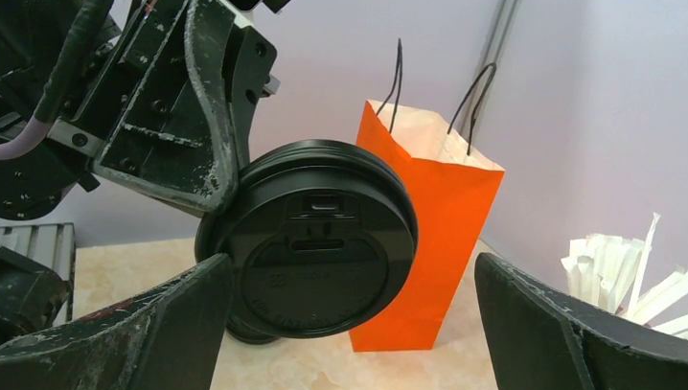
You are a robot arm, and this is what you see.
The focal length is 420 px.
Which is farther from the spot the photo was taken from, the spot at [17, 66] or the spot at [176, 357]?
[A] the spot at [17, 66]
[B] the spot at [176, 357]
A
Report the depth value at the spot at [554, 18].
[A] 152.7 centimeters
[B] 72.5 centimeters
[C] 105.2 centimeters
B
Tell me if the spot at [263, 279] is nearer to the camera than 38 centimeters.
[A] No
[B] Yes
B
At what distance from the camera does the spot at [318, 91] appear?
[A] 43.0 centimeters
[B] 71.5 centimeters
B
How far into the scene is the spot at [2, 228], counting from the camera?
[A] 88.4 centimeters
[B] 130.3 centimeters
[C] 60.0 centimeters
C
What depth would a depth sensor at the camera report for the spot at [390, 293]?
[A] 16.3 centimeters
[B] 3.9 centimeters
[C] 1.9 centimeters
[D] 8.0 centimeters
A
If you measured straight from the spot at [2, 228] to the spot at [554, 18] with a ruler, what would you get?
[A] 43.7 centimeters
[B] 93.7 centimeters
B
